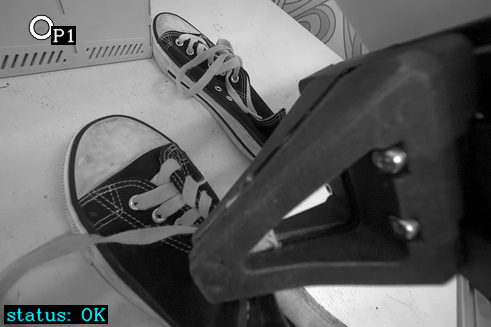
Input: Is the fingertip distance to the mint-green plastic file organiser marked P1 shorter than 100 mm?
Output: nope
